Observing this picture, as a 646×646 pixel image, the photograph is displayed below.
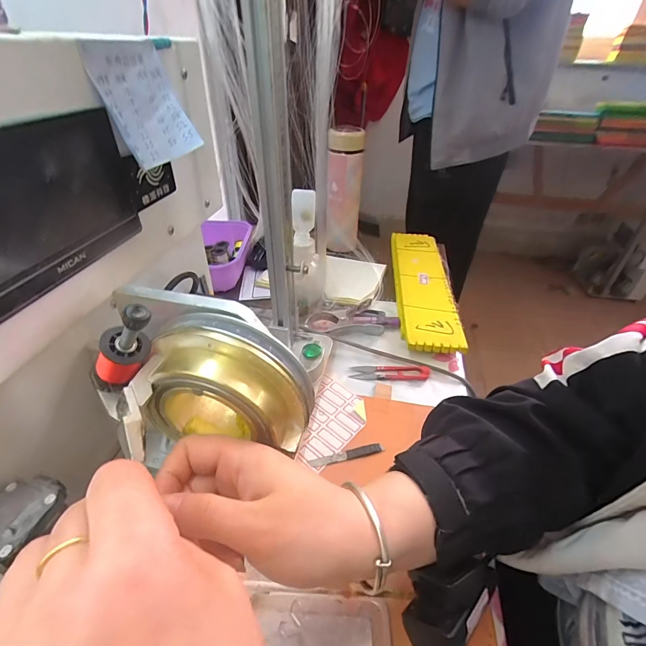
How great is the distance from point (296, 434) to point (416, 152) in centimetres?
114.7

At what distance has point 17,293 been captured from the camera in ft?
0.63

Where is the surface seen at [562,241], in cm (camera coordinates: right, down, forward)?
(112.0, -37.9, 166.2)

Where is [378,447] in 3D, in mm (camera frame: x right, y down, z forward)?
(59, 133, 380)

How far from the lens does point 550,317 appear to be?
178.9 centimetres

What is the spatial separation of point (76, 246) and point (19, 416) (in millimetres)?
138

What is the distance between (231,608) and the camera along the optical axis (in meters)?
0.13

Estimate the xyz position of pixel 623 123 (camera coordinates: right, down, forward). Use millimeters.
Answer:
(1099, -730, 1299)

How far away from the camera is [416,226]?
1680 millimetres

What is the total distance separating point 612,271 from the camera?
5.649 ft

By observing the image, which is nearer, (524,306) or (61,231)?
(61,231)

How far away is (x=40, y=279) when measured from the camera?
0.20 metres

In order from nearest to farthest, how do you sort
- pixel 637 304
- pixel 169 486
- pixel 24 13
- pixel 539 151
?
pixel 169 486, pixel 24 13, pixel 539 151, pixel 637 304

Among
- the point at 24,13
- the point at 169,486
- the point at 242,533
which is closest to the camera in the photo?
the point at 242,533

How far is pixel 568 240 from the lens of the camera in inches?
65.25

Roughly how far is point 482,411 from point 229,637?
0.22 metres

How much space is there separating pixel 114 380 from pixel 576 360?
330 mm

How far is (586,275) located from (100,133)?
2083 millimetres

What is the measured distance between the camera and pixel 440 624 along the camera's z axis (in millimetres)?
204

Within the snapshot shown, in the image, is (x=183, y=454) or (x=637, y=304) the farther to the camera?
(x=637, y=304)

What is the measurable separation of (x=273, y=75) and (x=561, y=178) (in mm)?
1663

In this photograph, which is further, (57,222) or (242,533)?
(57,222)

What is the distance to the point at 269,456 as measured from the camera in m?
0.21
